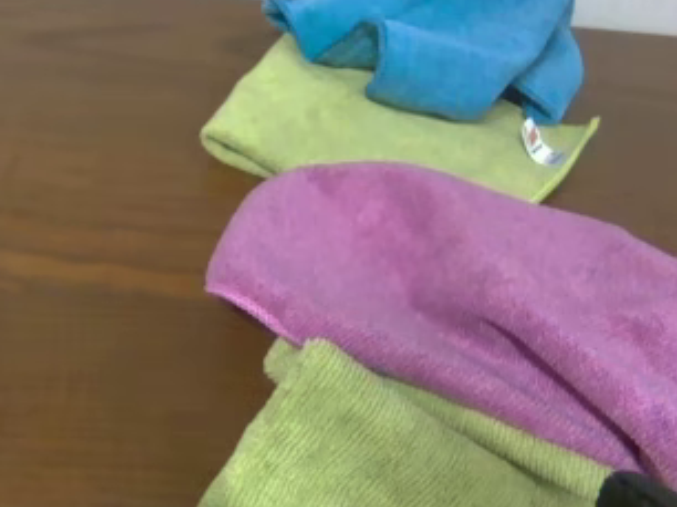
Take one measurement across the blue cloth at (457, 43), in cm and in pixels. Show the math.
Real size: about 19.3 cm
Edges: (293, 34), (578, 51)
Apparent size = sqrt((578 - 293)^2 + (51 - 34)^2) = 286 px
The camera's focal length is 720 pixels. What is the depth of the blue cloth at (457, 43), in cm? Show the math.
Distance from the camera = focal length * real size / apparent size = 720 * 19.3 / 286 = 48.6 cm
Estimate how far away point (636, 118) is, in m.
0.485
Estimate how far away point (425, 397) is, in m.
0.249
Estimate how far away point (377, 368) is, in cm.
25.3
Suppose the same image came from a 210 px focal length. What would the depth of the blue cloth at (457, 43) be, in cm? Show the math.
Distance from the camera = focal length * real size / apparent size = 210 * 19.3 / 286 = 14.2 cm
